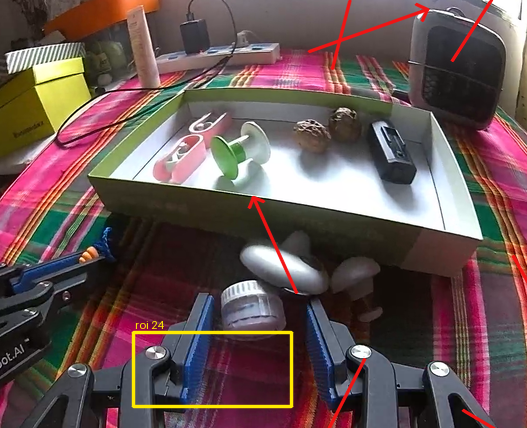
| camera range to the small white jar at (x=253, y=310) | 0.10 m |
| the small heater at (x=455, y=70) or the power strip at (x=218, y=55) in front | the small heater |
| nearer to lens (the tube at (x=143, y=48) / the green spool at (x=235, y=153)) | the green spool |
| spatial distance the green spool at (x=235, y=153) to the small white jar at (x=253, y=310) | 0.11 m |
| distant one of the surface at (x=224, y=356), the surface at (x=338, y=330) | the surface at (x=224, y=356) |
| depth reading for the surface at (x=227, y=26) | 0.53 m |
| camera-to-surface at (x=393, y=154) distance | 0.17 m |
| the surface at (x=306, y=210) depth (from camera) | 0.12 m |
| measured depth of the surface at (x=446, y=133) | 0.24 m |
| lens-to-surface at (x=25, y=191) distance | 0.23 m |
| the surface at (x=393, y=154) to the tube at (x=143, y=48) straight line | 0.38 m |
